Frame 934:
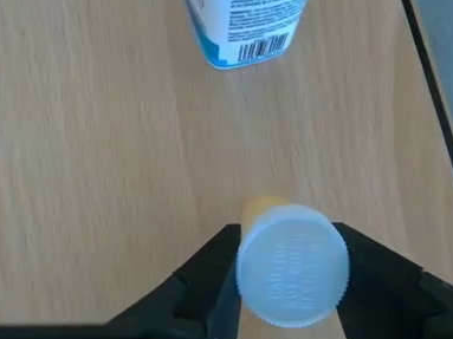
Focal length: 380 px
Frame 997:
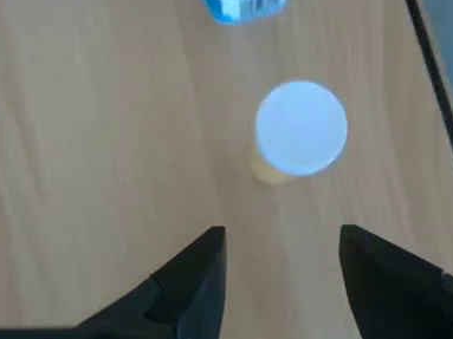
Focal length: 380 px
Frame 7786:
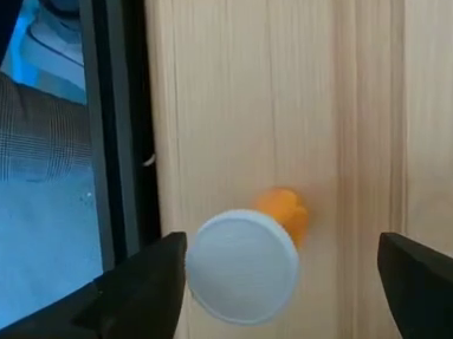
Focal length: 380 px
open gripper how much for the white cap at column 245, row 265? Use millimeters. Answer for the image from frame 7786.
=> 26 millimeters.
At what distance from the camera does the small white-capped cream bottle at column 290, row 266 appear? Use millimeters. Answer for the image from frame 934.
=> 80 millimeters.
